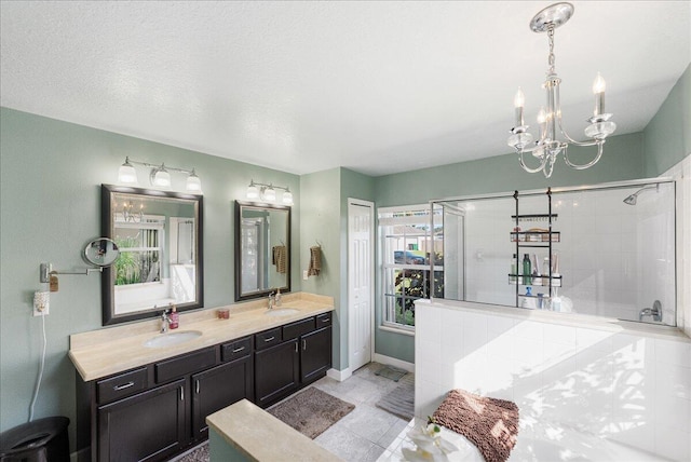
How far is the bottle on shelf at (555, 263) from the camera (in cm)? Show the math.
Edges: (554, 251), (555, 276)
Physical size ≈ 25.8 cm
Apparent size = √((555 - 554)² + (276 - 251)²) = 25 px
Focal length ≈ 290 px
Distance = focal length × physical size / apparent size = 290 × 25.8 / 25 = 299.3 cm
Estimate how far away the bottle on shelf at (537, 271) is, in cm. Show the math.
Edges: (535, 253), (537, 285)
Physical size ≈ 31.8 cm
Apparent size = √((537 - 535)² + (285 - 253)²) = 32 px
Distance = focal length × physical size / apparent size = 290 × 31.8 / 32 = 288.2 cm
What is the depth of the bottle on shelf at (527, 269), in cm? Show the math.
Edges: (527, 253), (527, 284)
Physical size ≈ 31.5 cm
Apparent size = 284 - 253 = 31 px
Distance = focal length × physical size / apparent size = 290 × 31.5 / 31 = 294.7 cm
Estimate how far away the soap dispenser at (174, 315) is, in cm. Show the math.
Edges: (173, 304), (173, 329)
Physical size ≈ 23.5 cm
Apparent size = 329 - 304 = 25 px
Distance = focal length × physical size / apparent size = 290 × 23.5 / 25 = 272.6 cm
